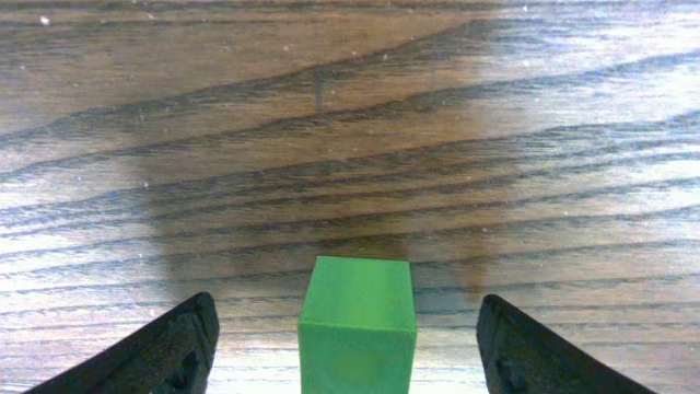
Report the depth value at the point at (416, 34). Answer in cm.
Approx. 8 cm.
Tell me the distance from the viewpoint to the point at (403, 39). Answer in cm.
Approx. 8 cm.
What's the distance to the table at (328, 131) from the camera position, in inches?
Approx. 3 in.
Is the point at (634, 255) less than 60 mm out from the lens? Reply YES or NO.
NO.
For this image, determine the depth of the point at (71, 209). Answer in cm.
Approx. 10 cm.
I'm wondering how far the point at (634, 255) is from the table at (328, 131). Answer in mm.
Approx. 85 mm.
